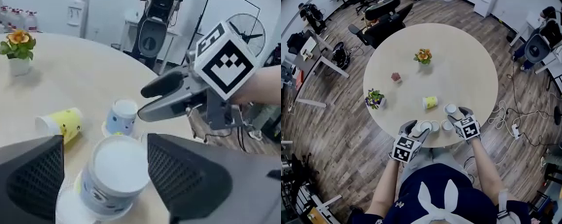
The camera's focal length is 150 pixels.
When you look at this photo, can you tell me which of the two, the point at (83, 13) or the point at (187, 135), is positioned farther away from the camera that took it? point at (83, 13)
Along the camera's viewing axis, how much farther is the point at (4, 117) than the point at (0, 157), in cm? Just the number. 20.3
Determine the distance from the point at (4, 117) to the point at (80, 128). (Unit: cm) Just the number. 18.3
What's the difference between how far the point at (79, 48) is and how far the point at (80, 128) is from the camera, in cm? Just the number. 32.8
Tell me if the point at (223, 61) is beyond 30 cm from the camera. No.
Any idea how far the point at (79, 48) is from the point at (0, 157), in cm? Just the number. 69.0
